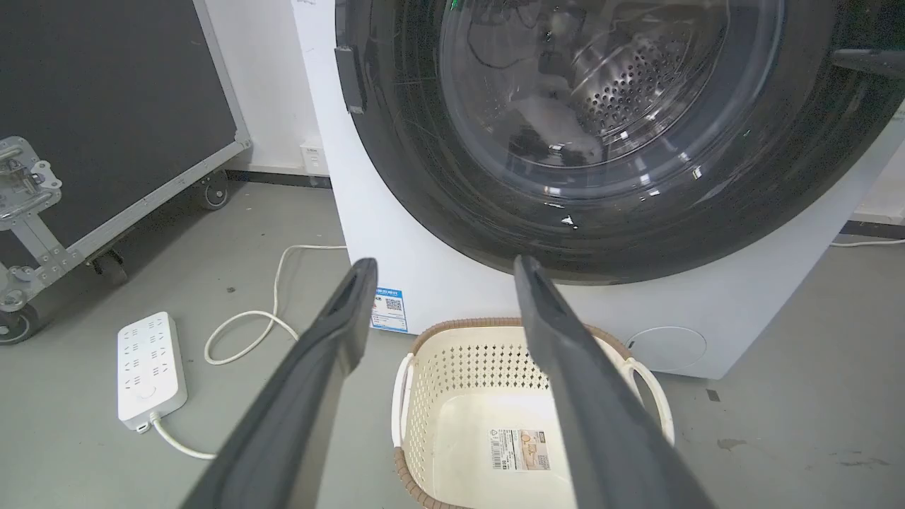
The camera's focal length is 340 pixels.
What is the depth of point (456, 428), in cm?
52.3
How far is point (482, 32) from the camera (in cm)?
34.5
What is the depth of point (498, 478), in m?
0.47
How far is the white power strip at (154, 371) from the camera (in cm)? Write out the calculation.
Real span ≈ 11.5 cm
Endpoints: (117, 378), (181, 367)
Span in the image = sqrt((181 - 117)^2 + (378 - 367)^2) = 65 px
Distance = focal length * real span / span in the image = 340 * 11.5 / 65 = 60.2 cm
